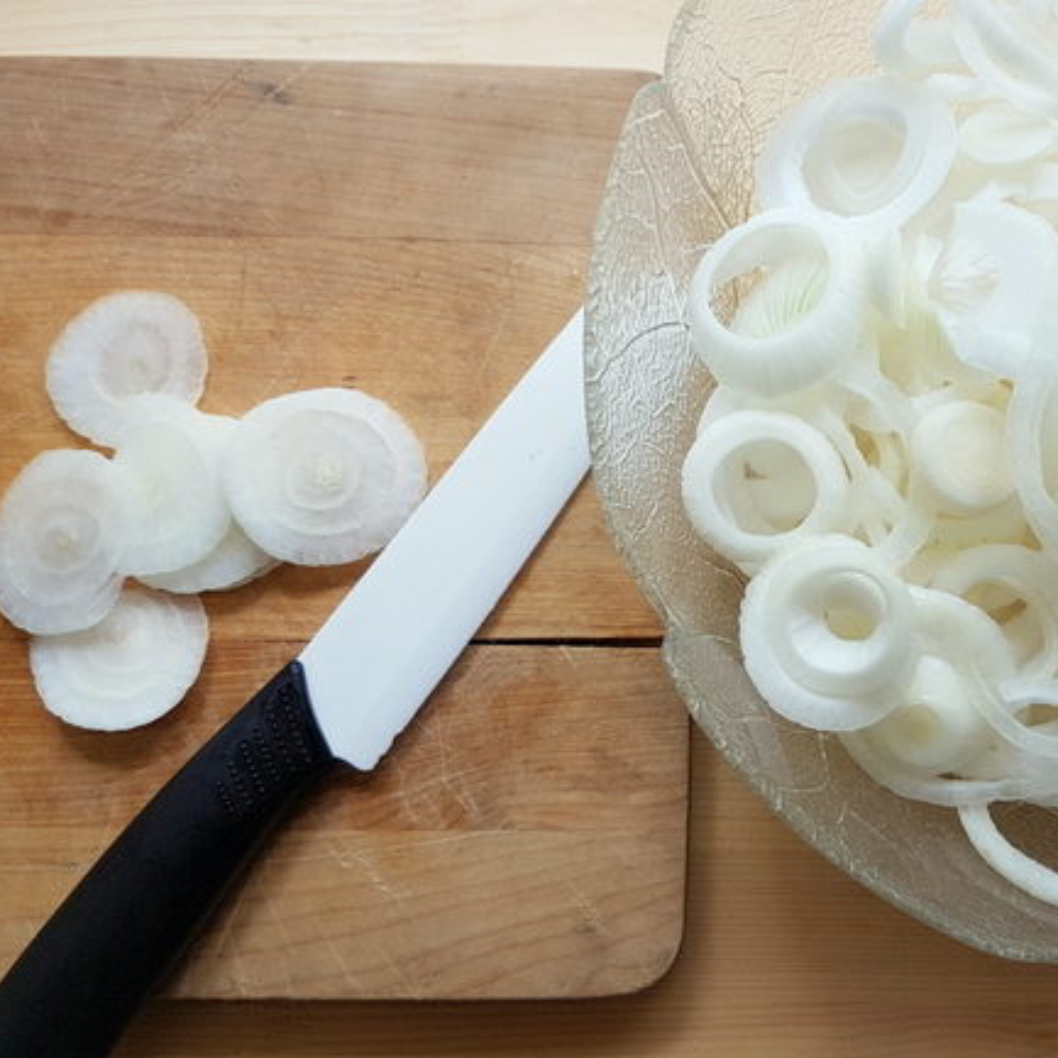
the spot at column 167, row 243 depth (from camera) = 27 inches
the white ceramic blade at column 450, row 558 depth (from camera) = 26 inches
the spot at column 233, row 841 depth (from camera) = 25 inches
